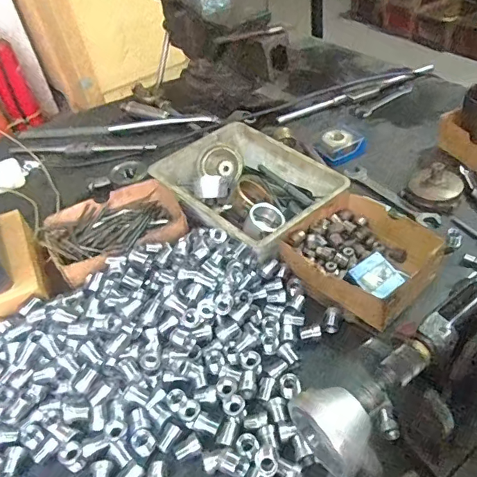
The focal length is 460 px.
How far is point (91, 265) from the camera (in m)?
0.607
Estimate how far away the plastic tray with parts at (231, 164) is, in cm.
66.2
